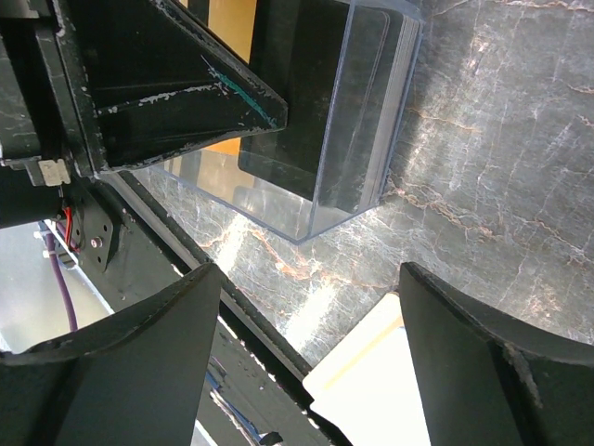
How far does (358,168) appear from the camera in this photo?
183 mm

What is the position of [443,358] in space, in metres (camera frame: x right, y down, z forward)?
(0.037, 0.034, 0.098)

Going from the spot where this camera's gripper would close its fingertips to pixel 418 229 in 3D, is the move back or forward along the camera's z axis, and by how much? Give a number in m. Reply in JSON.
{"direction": "forward", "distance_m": 0.041}

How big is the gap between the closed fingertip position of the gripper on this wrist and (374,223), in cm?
6.8

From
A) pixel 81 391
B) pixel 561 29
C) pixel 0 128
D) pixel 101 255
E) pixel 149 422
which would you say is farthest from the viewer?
pixel 101 255

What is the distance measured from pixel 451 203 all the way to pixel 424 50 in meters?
0.07

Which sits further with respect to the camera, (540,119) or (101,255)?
(101,255)

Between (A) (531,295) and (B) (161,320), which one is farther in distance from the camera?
(A) (531,295)

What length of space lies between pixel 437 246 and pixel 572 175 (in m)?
0.06

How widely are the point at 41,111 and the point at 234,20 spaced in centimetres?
10.1

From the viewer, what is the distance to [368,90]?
16.8 cm

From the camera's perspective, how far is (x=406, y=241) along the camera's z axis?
195mm

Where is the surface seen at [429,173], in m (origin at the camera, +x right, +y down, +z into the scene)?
(0.061, -0.023, 0.181)

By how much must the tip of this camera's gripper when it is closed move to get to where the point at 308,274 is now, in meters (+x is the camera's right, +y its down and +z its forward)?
(0.002, 0.013, 0.091)

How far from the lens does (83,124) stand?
0.13 m

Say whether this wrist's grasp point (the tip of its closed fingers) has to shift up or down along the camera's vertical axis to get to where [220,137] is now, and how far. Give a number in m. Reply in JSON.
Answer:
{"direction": "up", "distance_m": 0.053}

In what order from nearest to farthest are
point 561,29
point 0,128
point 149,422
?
point 149,422 → point 0,128 → point 561,29

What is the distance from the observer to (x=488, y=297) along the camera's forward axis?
0.580 ft

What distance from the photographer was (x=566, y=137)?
0.14 metres

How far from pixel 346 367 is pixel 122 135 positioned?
0.564ft

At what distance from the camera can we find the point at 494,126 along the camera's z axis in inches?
6.28

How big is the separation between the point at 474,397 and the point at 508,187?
10.9 cm

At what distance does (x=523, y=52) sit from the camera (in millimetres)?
147

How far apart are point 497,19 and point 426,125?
4.8cm

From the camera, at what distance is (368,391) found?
22.6cm

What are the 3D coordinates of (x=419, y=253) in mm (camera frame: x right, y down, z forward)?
(60, 15, 193)

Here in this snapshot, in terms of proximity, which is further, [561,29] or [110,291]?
[110,291]
